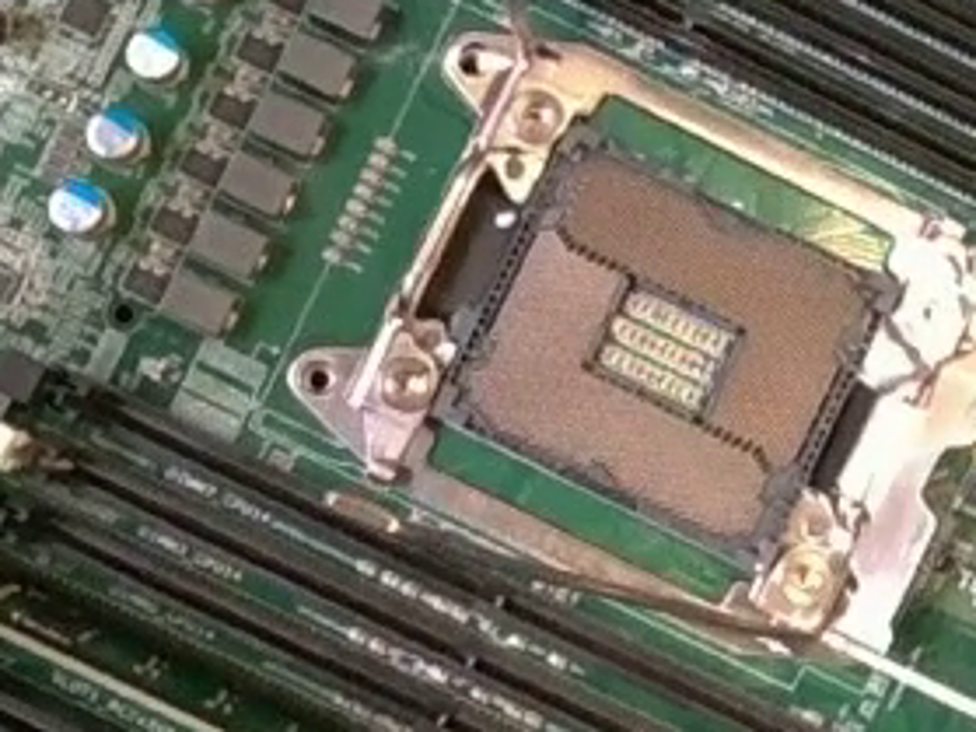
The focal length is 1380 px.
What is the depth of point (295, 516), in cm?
21.5
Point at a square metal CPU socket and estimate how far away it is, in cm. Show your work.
Position in the image: (666, 344)
Endpoints: (499, 271), (831, 428)
Size in pixels = sqrt((831 - 499)**2 + (428 - 271)**2) = 367 px
True size ~ 5.9 cm
Depth = focal length * true size / size in pixels = 1380 * 5.9 / 367 = 22.2 cm
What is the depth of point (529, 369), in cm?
21.8
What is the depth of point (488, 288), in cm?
21.8
